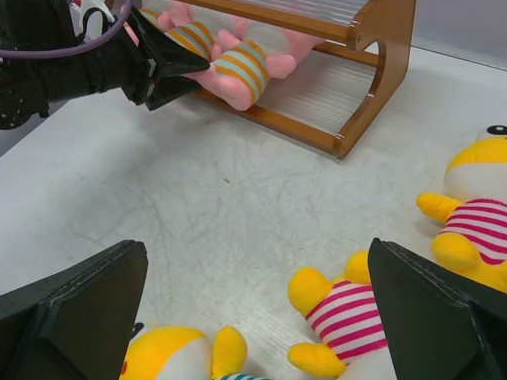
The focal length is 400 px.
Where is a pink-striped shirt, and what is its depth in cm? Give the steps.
Pixel: (347, 322)
Endpoints: (332, 289), (363, 354)
Size in the image = sqrt((363 - 332)^2 + (354 - 289)^2) = 72 px
True size: about 5.8 cm
Distance = focal length * true size / size in the image = 400 * 5.8 / 72 = 32.2 cm
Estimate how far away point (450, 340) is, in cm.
8.9
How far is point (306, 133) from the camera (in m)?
0.524
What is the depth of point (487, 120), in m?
0.503
